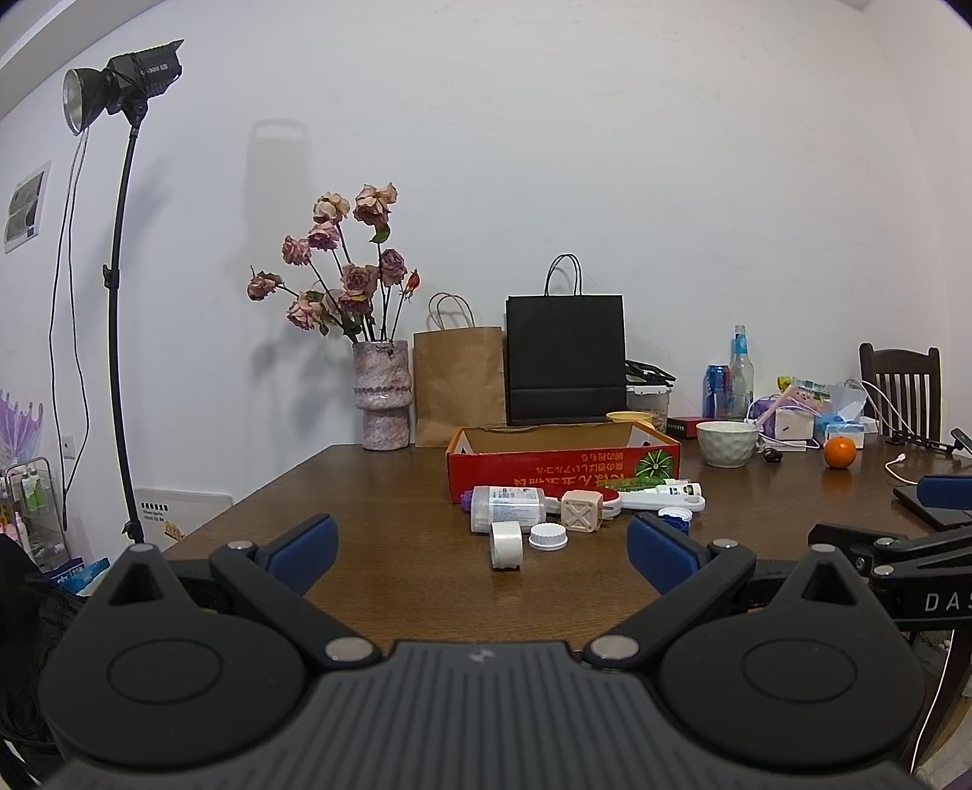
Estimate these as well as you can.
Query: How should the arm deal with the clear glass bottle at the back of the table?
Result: Grip gently, keep it upright
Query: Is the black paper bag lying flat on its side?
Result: No, it's standing upright
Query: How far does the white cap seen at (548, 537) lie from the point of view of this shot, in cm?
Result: 45.7 centimeters
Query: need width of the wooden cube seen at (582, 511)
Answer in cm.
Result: 4.8 centimeters
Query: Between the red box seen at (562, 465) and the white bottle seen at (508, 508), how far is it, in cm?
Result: 14.3 centimeters
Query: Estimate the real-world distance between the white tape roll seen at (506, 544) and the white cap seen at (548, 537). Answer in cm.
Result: 7.3 centimeters
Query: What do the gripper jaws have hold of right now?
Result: Nothing, the jaws are open and empty.
